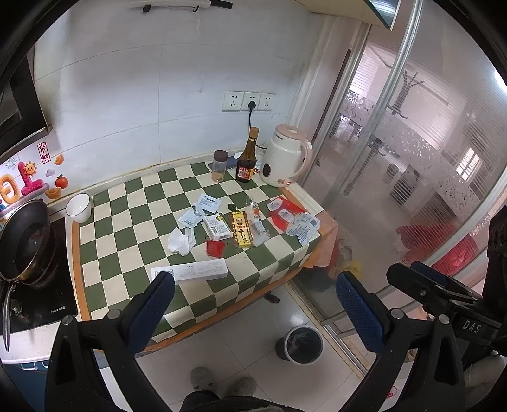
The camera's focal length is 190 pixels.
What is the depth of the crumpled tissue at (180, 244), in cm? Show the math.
Physical size ~ 6.6 cm
Endpoints: (180, 255), (181, 232)
Size in the image = sqrt((181 - 180)**2 + (255 - 232)**2) = 23 px
Distance = focal length * physical size / size in the image = 190 * 6.6 / 23 = 54.5 cm
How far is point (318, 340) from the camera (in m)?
0.93
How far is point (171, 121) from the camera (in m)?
0.62
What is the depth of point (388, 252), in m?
0.72
